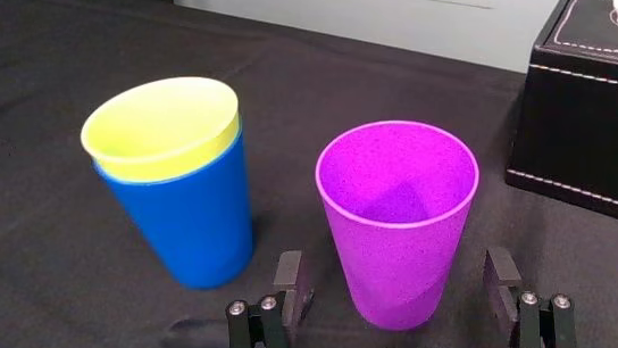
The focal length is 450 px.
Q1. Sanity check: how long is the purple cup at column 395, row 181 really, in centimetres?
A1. 8.8 cm.

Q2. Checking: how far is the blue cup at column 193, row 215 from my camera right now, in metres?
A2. 0.190 m.

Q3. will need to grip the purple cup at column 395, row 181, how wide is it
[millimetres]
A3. 54 mm.

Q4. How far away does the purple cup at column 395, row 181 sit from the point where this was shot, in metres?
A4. 0.218 m.

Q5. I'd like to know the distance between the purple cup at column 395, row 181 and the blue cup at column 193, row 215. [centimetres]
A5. 9.3 cm.

